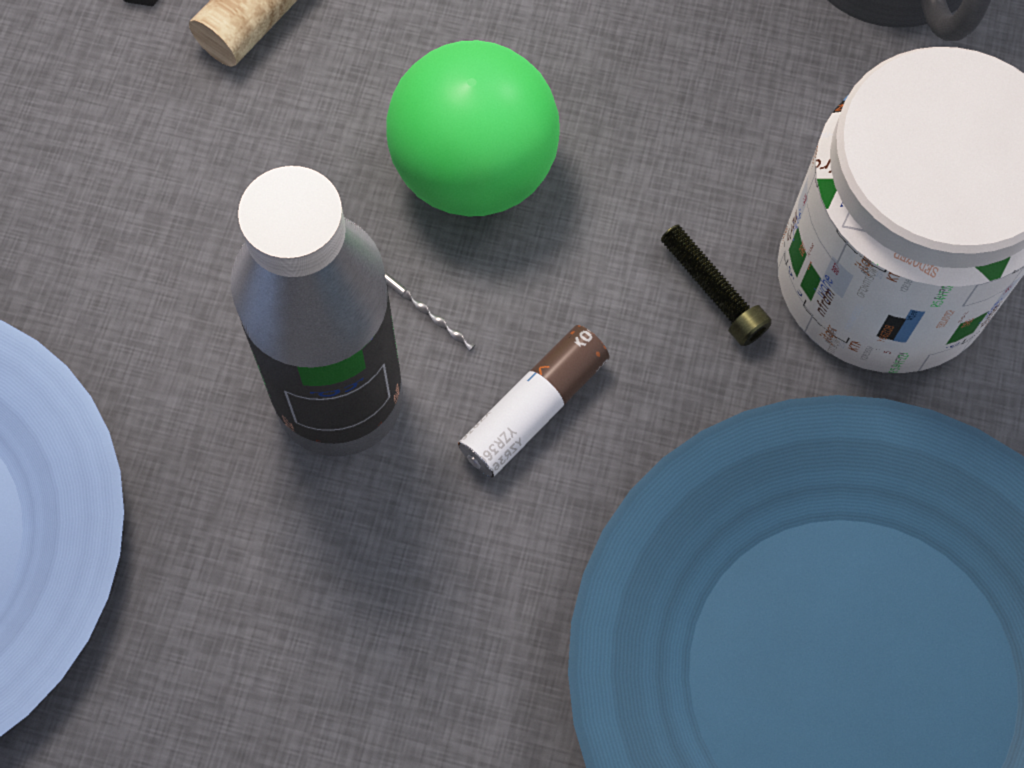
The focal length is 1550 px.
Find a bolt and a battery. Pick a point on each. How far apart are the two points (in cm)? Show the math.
Bolt: pixel (717, 288), depth: about 59.9 cm
Battery: pixel (534, 400), depth: about 57.4 cm
Offset in the image plane: about 8.3 cm
Depth offset = 59.9 - 57.4 = 2.5 cm
Total distance = sqrt(offset in the image plane^2 + depth offset^2) = sqrt(8.3^2 + 2.5^2) = 8.7 cm
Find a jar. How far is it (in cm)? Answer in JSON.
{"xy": [911, 212], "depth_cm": 50.7}
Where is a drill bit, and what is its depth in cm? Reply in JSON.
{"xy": [426, 310], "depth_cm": 60.3}
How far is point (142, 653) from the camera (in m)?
0.557
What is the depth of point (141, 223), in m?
0.619
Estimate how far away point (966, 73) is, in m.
0.527
